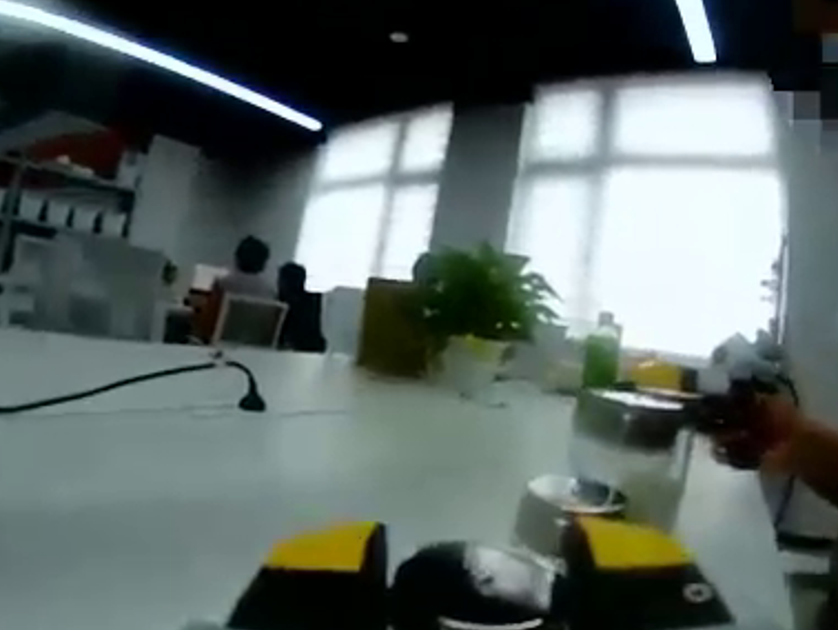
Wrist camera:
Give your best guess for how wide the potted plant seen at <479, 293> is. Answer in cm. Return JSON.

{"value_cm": 31.3}

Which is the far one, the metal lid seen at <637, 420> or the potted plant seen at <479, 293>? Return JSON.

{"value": "potted plant"}

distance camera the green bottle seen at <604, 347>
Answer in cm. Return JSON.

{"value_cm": 80.1}

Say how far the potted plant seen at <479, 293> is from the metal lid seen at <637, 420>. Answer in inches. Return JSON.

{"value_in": 35.7}

